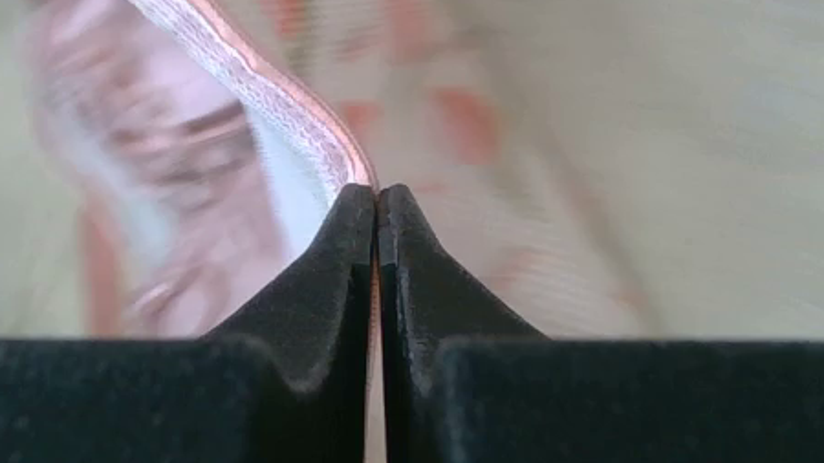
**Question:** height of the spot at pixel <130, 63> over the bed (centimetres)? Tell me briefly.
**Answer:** Its height is 2.7 cm.

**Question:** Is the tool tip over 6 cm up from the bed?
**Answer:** Yep.

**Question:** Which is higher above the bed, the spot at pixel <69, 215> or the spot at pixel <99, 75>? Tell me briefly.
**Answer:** The spot at pixel <99, 75> is higher.

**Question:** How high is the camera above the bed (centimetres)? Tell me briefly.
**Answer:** The camera is at 26.6 cm.

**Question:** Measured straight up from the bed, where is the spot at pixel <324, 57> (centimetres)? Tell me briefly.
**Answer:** It's 6.4 cm up.

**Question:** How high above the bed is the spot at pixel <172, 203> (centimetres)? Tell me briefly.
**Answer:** It's 1.7 cm up.

